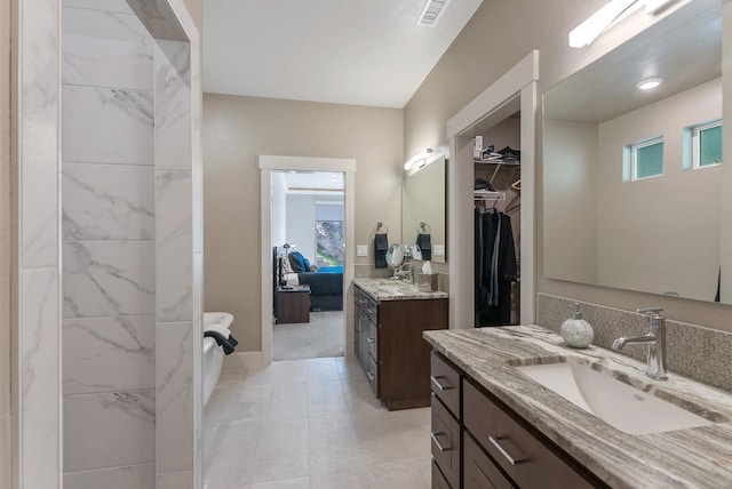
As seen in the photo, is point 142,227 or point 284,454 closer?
point 142,227

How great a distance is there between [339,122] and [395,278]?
5.98 feet

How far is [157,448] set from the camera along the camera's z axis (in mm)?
1241

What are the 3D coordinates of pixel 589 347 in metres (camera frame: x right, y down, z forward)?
(0.85, 0.39, 1.26)

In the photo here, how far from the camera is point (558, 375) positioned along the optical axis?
1.17 m

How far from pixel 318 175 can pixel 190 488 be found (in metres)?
6.70

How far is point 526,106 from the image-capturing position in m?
1.64

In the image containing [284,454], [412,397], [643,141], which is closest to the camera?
[643,141]

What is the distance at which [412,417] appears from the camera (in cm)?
247

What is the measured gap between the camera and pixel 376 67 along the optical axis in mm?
2924

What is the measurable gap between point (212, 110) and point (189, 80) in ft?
8.07

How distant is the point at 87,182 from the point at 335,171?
2584 mm

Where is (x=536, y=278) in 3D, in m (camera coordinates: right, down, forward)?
(0.84, 0.17, 1.62)

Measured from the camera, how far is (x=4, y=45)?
0.43m

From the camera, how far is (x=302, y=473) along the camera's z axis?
1.87 metres

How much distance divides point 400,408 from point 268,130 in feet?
9.75

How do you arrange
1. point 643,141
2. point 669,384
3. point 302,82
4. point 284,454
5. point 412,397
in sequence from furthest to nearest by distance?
point 302,82, point 412,397, point 284,454, point 643,141, point 669,384

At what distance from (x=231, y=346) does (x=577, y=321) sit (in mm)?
1763

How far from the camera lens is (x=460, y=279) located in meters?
2.50

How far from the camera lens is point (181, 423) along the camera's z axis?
126 cm

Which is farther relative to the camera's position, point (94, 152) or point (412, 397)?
point (412, 397)

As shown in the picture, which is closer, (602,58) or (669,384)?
(669,384)

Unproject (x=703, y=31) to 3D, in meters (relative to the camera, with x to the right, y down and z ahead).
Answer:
(0.98, -0.62, 0.96)
